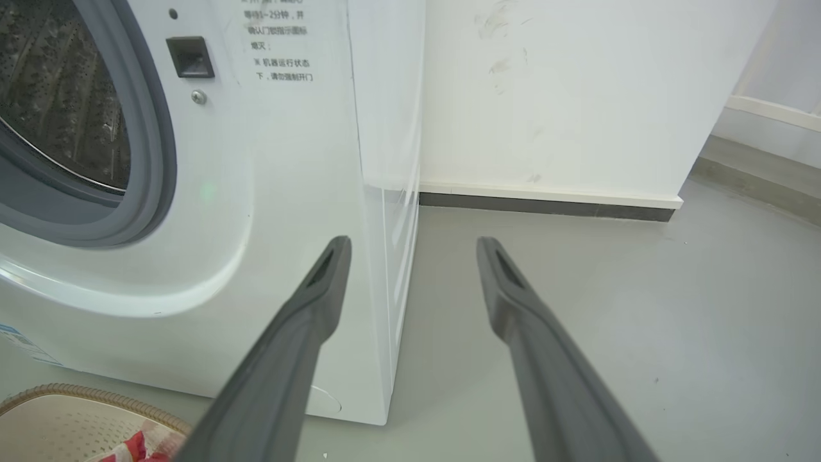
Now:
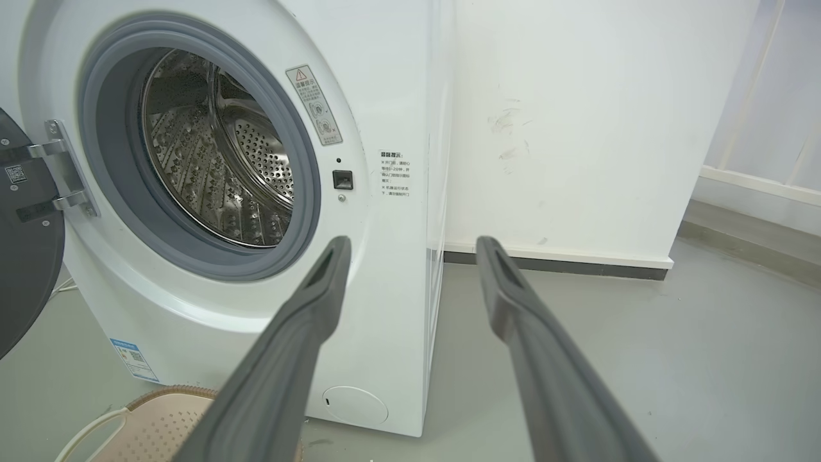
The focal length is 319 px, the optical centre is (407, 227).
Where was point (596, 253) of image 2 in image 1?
[597, 192]
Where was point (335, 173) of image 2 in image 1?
[173, 44]
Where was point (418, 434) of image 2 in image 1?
[382, 422]
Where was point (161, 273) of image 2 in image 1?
[1, 237]
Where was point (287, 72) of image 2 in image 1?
out of view
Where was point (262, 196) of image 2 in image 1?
hidden
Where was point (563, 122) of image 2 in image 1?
[572, 19]
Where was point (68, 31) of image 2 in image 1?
out of view
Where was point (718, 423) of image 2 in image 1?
[734, 390]
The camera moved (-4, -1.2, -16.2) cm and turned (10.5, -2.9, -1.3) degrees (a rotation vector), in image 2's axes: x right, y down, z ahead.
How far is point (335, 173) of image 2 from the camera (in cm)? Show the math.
Same point in image 1: (173, 44)
Lens distortion: small
Corrected for the turn = (173, 44) rotated by (-10.5, 2.9, 1.3) degrees = (217, 115)
Disparity in x = 217 − 335 = -118 px
Pixels from centre = 217 − 407 = -190 px
Depth = (focal length × move right − pixels from centre × move ahead) / disparity = (319 × (-4) − (-190) × (-16.2)) / (-118) = (-1276 − 3078) / (-118) = -4354 / (-118) = 36.9 cm
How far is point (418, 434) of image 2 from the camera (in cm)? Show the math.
Same point in image 1: (382, 422)
Lens distortion: small
Corrected for the turn = (382, 422) rotated by (-10.5, 2.9, 1.3) degrees = (390, 512)
Disparity in y = 512 − 434 = 78 px
Pixels from centre = 512 − 227 = 285 px
Depth = (focal length × move down − pixels from centre × move ahead) / disparity = (319 × (-1.2) − 285 × (-16.2)) / 78 = (-382.8 − (-4617)) / 78 = 4234.2 / 78 = 54.3 cm
